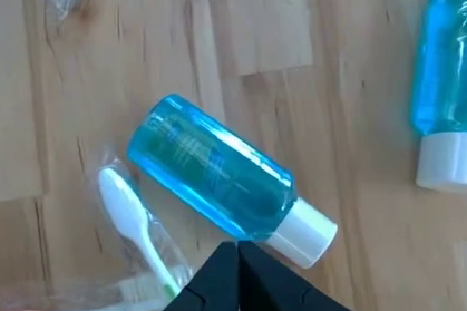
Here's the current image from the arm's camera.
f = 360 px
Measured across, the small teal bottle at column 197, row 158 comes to 34 mm.
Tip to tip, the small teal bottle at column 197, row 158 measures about 90 mm.
